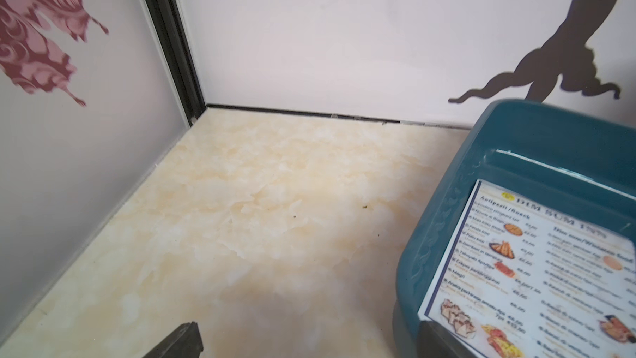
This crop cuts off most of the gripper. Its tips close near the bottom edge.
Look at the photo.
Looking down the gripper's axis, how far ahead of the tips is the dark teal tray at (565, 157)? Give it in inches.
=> It's 8.9 inches.
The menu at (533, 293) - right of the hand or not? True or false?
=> True.
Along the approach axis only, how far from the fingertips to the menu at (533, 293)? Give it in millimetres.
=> 85 millimetres or so.
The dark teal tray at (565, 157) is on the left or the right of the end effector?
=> Right, as far as I can tell.
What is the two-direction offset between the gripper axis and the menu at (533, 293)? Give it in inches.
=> The gripper should go 7.6 inches to the right and 2.6 inches down.
